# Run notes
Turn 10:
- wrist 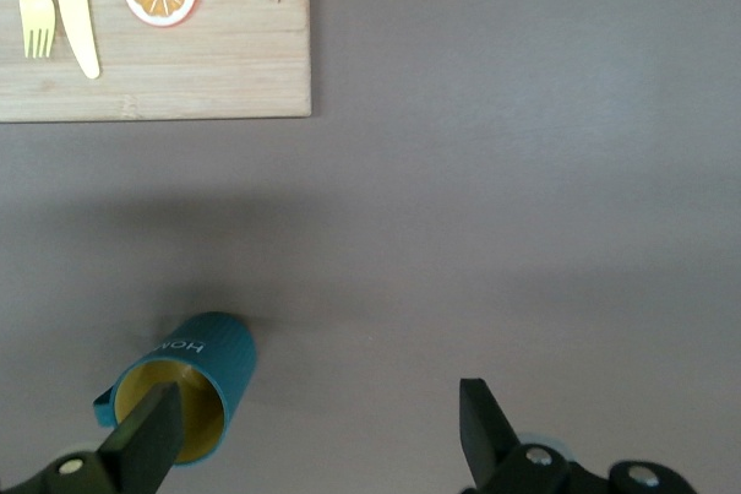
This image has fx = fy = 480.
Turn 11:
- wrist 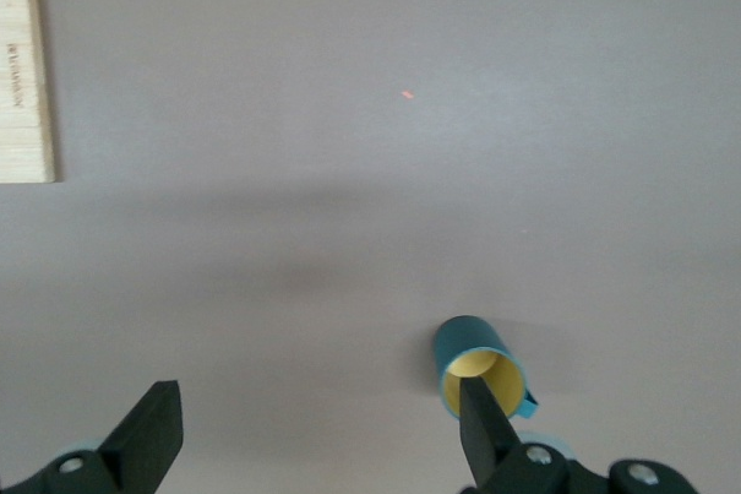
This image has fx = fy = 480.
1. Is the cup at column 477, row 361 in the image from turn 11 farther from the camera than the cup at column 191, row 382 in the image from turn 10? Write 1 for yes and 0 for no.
1
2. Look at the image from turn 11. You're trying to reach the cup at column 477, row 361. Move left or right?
right
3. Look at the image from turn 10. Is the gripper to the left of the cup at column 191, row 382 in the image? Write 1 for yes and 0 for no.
0
